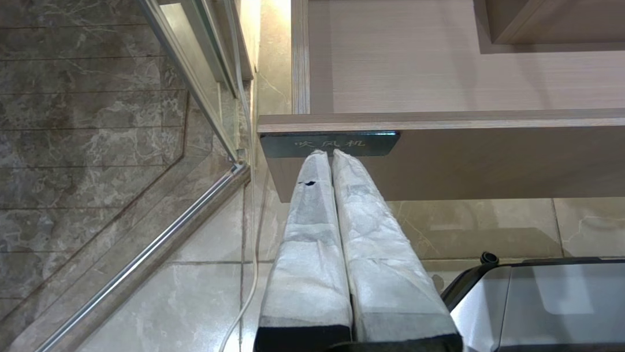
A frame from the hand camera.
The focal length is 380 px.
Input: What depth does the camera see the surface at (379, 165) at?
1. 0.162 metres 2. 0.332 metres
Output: 2
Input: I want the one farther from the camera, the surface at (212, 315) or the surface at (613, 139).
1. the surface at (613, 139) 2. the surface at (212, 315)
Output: 2
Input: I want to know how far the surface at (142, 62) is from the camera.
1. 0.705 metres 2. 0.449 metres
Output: 1
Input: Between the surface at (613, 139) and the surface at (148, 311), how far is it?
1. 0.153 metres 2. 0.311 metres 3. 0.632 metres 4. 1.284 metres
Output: 3
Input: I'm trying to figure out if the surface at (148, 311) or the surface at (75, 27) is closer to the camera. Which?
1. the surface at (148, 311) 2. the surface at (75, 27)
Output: 1
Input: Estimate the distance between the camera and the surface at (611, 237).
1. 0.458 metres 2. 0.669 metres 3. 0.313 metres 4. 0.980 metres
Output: 2
